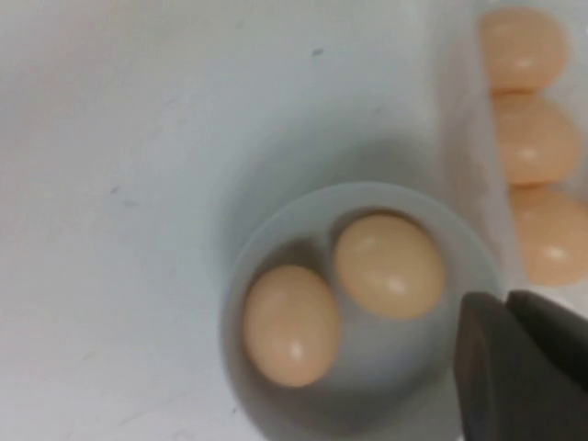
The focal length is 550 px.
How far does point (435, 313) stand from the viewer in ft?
0.921

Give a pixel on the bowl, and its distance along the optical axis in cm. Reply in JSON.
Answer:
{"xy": [276, 230], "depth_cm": 25.8}

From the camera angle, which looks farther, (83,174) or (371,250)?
(83,174)

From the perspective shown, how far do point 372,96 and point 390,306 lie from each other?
12.2 cm

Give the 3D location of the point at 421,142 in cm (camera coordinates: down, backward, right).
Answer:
(-4.6, -30.4, 7.4)

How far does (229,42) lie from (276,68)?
32 mm

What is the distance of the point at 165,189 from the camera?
30.2 centimetres

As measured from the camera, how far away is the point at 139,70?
31.9 cm

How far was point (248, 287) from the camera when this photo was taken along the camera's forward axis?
262mm

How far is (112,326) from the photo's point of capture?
0.285m

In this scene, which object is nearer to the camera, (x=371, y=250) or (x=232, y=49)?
(x=371, y=250)

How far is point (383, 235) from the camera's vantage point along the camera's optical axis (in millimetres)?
257

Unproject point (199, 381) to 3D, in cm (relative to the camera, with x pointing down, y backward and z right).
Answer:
(7.7, -27.7, -4.3)

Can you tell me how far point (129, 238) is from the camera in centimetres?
29.6

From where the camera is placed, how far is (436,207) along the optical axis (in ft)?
0.859

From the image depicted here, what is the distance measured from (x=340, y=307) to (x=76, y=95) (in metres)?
0.190

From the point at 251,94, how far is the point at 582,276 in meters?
0.194

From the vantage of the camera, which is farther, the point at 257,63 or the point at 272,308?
the point at 257,63
